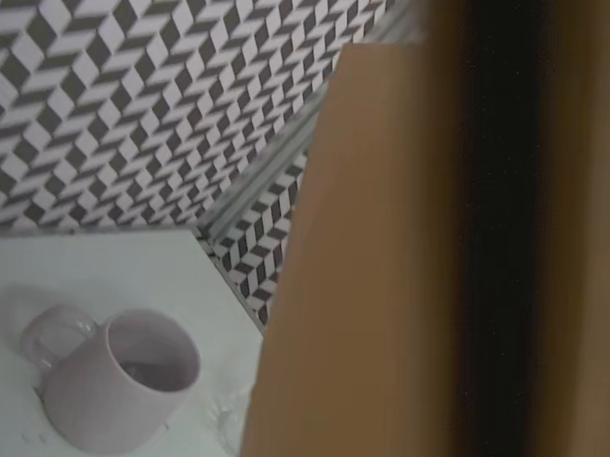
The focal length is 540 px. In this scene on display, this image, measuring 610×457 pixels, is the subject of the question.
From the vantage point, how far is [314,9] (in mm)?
623

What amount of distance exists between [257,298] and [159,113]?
0.326 meters

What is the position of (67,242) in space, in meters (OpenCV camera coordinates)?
(-0.247, 0.018, 0.658)

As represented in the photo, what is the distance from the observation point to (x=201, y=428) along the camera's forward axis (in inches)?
23.87

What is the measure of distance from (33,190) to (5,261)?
70mm

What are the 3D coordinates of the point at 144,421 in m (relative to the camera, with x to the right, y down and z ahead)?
(-0.133, 0.160, 0.503)

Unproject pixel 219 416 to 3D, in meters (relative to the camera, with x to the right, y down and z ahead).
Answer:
(-0.089, 0.202, 0.632)

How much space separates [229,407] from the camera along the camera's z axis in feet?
2.108

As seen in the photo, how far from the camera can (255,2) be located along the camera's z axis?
569 millimetres

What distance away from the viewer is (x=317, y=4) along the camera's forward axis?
0.621 m

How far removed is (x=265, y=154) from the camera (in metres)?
0.805

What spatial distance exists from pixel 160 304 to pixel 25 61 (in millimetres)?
292

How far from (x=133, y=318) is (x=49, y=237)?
0.172m

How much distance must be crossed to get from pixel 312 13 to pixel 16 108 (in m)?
0.301

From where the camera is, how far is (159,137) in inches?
25.66

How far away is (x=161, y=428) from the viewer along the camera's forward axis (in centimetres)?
57.4

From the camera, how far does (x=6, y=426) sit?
49.1 cm
